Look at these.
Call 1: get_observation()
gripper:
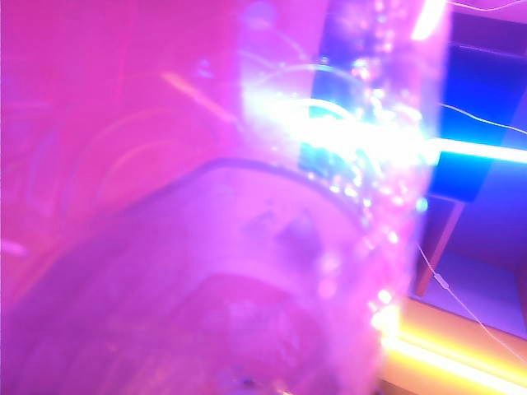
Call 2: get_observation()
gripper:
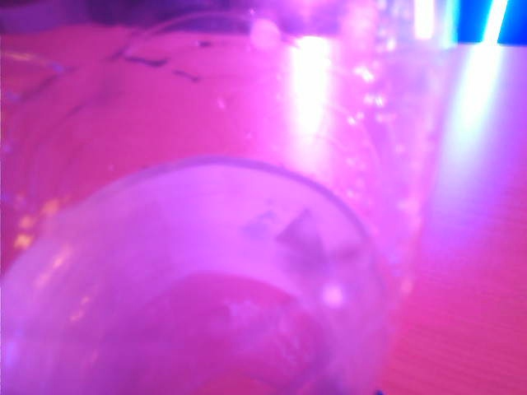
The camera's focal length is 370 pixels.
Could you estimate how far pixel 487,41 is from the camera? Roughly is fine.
82cm
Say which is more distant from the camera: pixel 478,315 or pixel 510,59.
Pixel 510,59
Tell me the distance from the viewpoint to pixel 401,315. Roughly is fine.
20cm
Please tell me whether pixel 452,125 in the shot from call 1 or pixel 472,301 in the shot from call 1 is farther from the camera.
Pixel 472,301 in the shot from call 1
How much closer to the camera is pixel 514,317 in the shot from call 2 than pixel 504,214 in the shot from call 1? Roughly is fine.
121cm
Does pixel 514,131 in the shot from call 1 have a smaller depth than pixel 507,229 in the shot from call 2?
No
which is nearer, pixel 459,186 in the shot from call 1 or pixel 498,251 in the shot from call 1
Pixel 459,186 in the shot from call 1
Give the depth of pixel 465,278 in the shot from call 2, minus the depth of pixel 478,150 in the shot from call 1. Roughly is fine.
-78cm
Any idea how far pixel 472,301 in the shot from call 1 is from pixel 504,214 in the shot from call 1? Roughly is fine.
35cm
